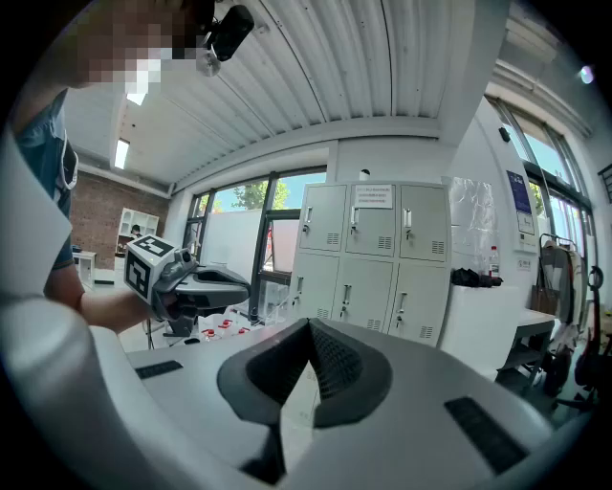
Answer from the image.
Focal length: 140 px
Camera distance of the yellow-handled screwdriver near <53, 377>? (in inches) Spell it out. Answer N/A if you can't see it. N/A
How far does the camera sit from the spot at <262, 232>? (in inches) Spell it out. seventy-eight inches
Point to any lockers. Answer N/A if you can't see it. <373, 263>
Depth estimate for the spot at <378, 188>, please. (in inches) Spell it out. thirty-three inches
